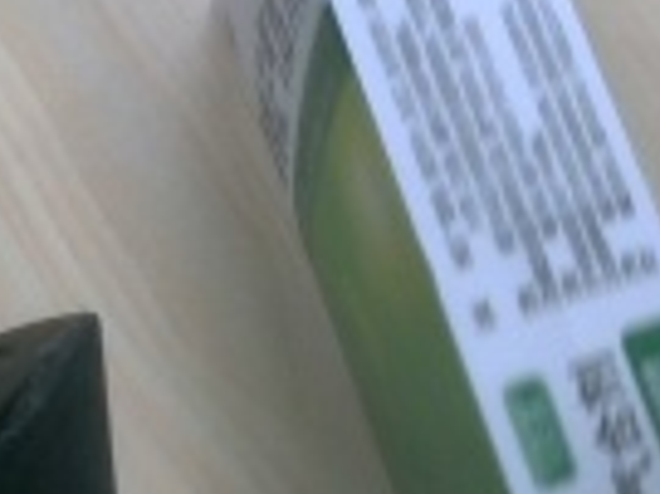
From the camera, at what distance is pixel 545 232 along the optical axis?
113 millimetres

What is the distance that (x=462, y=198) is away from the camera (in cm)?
11.3

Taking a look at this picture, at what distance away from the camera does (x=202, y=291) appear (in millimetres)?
207

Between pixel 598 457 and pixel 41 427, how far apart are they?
0.055 meters

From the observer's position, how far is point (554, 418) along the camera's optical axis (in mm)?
108

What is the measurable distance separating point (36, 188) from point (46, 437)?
12.9cm

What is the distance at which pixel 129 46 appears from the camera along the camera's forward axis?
0.714 feet

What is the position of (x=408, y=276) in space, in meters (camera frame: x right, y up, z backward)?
(0.009, -0.004, -0.124)

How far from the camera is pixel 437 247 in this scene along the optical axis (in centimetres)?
11.2

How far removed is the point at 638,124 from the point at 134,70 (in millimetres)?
104

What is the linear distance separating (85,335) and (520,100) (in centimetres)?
5.3

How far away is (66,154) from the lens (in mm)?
211

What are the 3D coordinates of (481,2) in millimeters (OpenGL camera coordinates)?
(17, 27, -119)

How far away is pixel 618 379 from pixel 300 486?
102 mm

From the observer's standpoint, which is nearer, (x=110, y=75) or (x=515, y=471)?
(x=515, y=471)

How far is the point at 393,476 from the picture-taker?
0.643 feet

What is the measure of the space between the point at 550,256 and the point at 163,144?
11.7cm

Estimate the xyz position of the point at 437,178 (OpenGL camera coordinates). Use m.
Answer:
(0.012, 0.007, -0.114)

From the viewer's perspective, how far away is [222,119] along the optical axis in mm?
215
